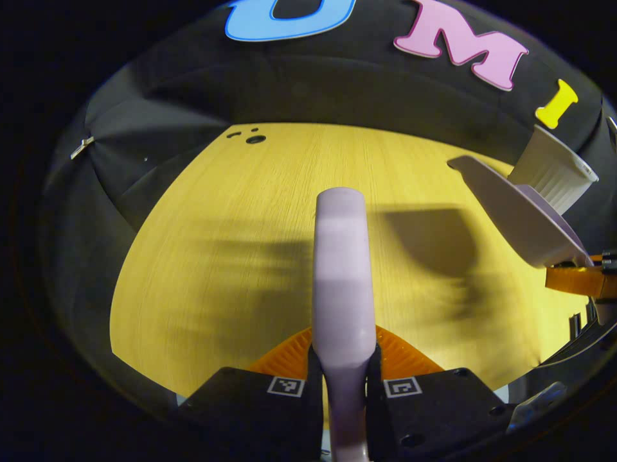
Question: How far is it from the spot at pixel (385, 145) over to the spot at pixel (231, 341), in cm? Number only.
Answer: 54.5

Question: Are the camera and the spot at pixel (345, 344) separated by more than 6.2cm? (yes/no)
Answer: Yes.

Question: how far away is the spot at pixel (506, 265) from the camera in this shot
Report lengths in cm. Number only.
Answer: 21.9

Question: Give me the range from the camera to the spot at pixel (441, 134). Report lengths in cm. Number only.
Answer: 45.8

